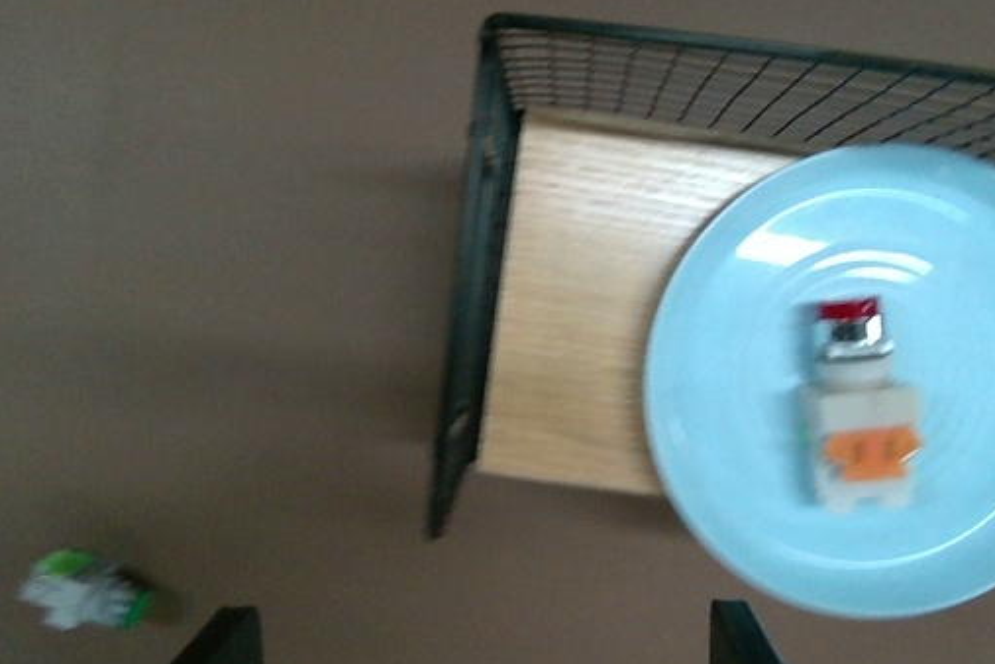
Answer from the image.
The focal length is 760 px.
TCP centering move for the pale blue plate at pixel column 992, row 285 (cm; count right and down as positive) = (+18.4, -6.9)
TCP to the pale blue plate along tool axis (cm) = 13.3
